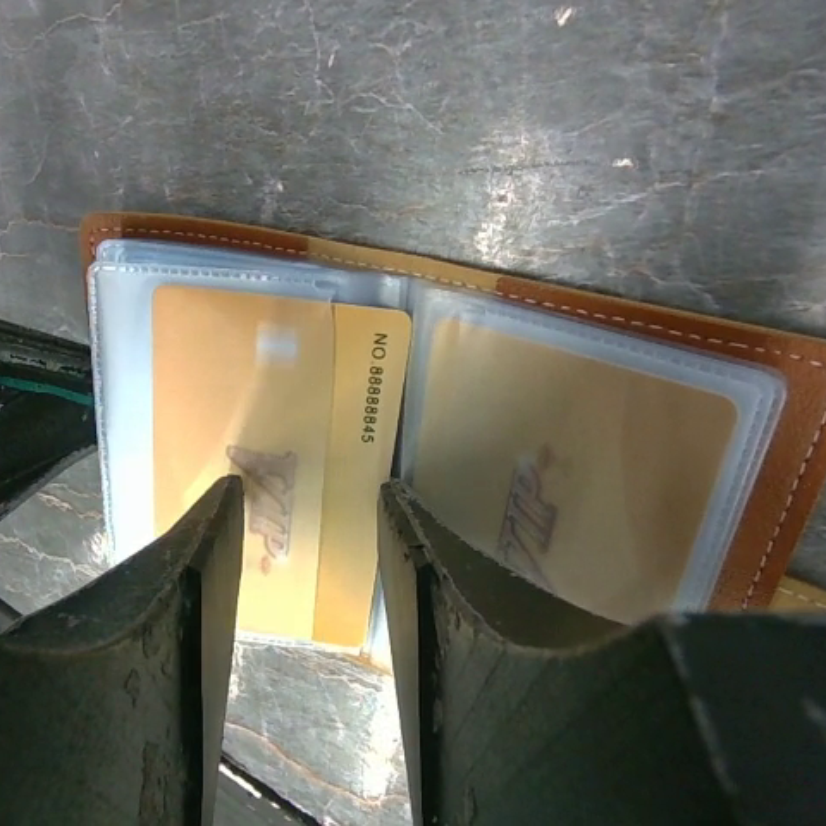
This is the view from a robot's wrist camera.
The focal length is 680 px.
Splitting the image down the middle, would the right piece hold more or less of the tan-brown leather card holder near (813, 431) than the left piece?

more

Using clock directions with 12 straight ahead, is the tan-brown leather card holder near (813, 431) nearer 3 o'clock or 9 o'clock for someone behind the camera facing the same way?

3 o'clock

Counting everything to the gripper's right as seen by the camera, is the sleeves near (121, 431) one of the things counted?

no

